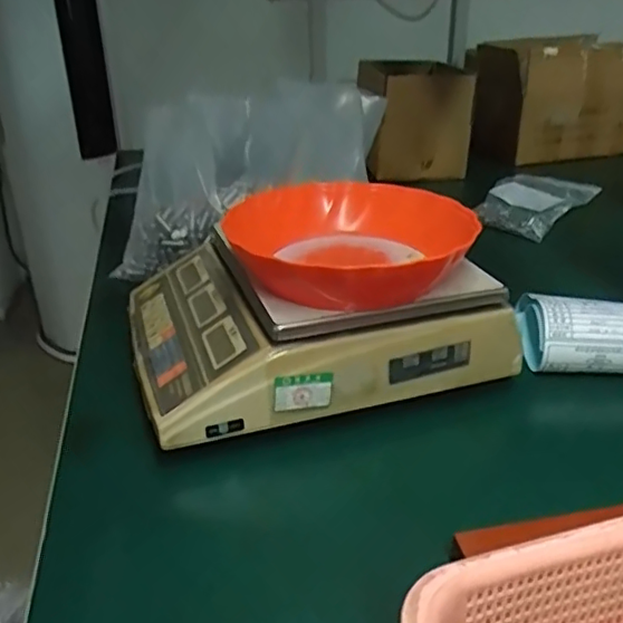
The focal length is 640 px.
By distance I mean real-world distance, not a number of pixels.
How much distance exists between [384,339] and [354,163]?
39.9cm

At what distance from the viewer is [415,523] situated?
0.528 m

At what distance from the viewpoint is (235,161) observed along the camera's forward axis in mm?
883

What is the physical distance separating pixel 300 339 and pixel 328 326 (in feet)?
0.080

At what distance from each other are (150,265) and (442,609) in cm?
59.6

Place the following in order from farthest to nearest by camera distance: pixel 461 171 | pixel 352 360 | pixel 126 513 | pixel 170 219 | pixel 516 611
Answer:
pixel 461 171
pixel 170 219
pixel 352 360
pixel 126 513
pixel 516 611

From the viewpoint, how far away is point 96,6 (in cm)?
161.5

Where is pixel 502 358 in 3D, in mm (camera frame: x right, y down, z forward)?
(169, 42, 562)

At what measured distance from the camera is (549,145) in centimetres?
133.3

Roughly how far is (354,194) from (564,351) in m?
0.248

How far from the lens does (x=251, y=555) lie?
0.454 m

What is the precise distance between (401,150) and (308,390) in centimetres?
82.5

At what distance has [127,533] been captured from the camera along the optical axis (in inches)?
17.31

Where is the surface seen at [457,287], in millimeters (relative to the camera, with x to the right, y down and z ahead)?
(122, -20, 535)

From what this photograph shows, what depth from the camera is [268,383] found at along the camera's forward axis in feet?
1.613

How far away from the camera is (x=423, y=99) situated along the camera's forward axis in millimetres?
1181

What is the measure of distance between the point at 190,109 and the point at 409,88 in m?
0.540

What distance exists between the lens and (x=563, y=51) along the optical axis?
1.278 meters

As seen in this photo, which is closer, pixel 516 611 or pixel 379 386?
pixel 516 611

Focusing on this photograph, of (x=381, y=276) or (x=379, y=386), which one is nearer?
(x=381, y=276)

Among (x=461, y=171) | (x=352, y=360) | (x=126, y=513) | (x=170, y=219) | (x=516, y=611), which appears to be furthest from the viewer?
(x=461, y=171)

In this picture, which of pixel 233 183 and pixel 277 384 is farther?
pixel 233 183

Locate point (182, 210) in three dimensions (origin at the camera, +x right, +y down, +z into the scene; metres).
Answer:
(-0.157, -0.123, 0.776)
